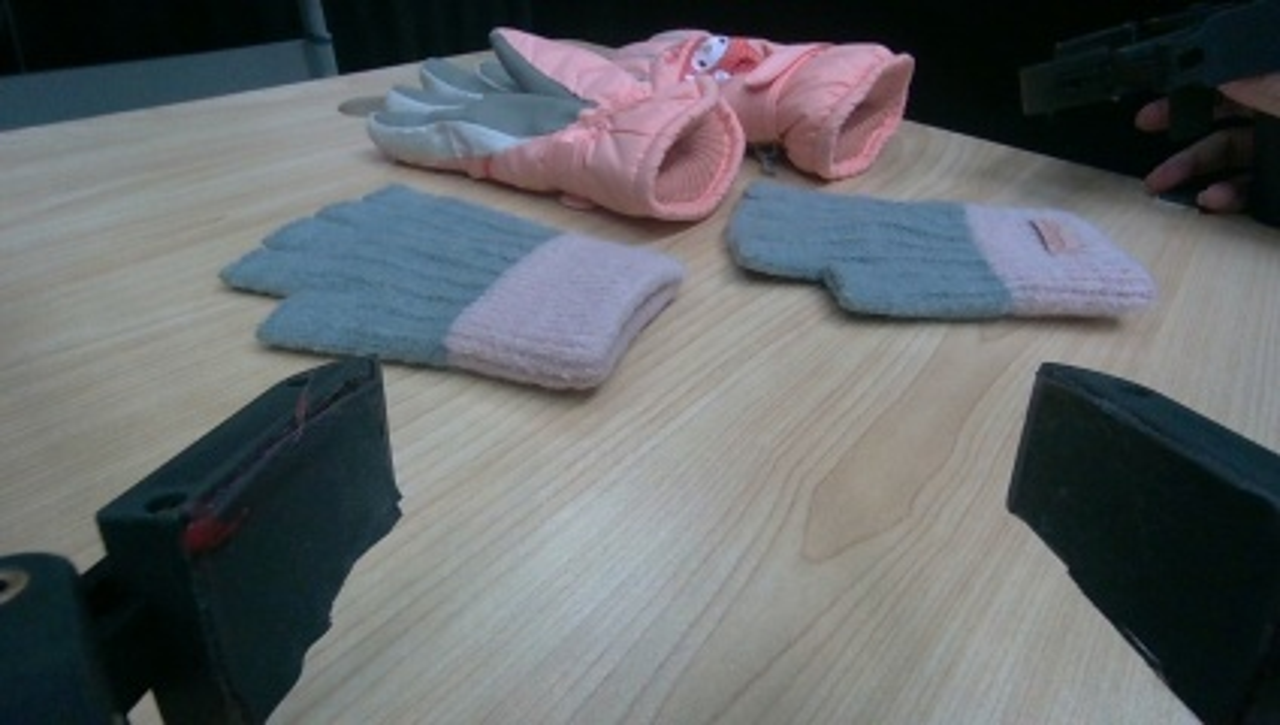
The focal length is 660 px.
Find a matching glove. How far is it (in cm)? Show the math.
Location: (910, 258)
Opposite edges: (727, 239), (1148, 280)
Size in pixels = √((1148 - 727)² + (280 - 239)²) = 423 px
Physical size ≈ 15.4 cm
Depth = focal length · physical size / size in pixels = 660 · 15.4 / 423 = 24.0 cm
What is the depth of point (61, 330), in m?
0.214
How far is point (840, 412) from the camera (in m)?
0.199
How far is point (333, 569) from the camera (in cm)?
7.6
